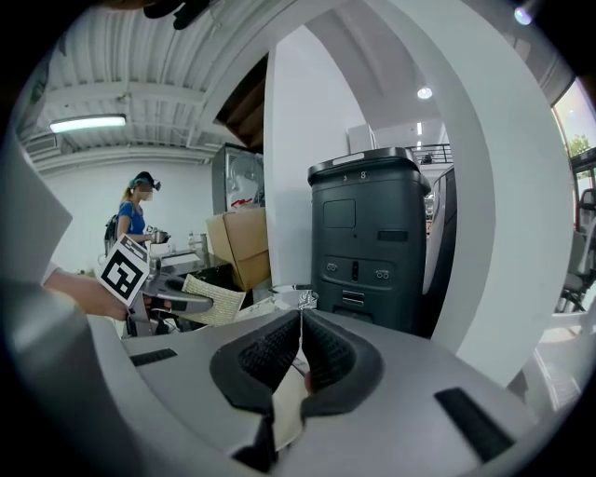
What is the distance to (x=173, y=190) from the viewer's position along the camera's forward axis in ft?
8.13

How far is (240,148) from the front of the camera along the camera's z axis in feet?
4.86

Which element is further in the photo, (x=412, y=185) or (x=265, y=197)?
(x=265, y=197)

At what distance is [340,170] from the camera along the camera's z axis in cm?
56.1

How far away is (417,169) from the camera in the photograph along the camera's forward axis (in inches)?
17.02

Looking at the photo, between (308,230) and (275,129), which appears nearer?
(275,129)

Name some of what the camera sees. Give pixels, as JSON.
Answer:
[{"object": "person", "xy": [129, 220]}]

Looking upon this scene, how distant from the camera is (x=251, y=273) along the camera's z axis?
32.45 inches

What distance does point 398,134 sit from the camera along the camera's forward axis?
3.65m

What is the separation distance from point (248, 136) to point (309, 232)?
7.399 ft

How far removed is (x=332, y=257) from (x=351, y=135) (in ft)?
5.55

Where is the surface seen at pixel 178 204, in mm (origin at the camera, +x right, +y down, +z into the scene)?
(-2760, -795, 2581)

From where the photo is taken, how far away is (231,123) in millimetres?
1803

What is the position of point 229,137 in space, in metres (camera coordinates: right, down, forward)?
(-1.356, -1.973, 2.215)

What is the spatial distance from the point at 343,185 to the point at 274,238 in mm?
472

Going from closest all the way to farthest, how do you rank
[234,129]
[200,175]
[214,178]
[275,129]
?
[275,129]
[214,178]
[234,129]
[200,175]

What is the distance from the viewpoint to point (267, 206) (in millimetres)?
822

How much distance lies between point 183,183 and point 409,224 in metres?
4.00
